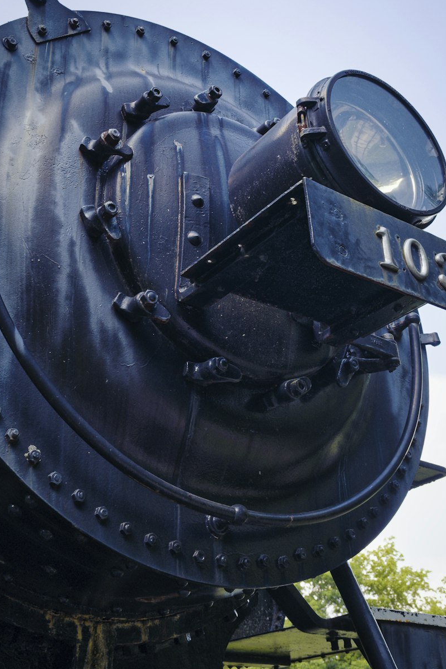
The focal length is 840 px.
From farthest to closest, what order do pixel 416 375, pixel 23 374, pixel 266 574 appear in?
pixel 416 375
pixel 266 574
pixel 23 374

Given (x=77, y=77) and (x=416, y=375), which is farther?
(x=416, y=375)

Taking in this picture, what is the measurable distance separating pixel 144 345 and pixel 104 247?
0.30 m

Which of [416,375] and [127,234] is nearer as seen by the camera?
[127,234]

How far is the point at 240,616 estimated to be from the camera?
3181 millimetres

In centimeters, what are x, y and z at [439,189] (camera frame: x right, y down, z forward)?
(58, -39, 225)

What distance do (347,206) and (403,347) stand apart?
1.51 meters

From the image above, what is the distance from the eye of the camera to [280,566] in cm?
248

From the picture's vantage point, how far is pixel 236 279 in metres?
2.22

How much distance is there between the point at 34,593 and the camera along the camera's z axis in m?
2.29

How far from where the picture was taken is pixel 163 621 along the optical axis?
2633 millimetres

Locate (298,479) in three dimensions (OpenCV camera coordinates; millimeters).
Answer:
(238, 456, 2638)

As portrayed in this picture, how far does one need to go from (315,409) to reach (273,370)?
312 mm

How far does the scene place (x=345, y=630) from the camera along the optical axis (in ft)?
10.4

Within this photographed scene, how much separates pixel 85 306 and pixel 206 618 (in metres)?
1.21

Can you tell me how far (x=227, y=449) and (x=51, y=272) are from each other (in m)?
0.72

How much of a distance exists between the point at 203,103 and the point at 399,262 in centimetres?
106

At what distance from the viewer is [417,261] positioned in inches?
81.0

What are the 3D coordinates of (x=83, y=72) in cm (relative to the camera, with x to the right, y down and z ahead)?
(-44, -82, 262)

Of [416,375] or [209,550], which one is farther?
[416,375]

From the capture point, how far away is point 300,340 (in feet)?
8.30

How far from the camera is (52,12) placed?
8.49 ft

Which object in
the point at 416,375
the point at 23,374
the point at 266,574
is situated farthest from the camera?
the point at 416,375
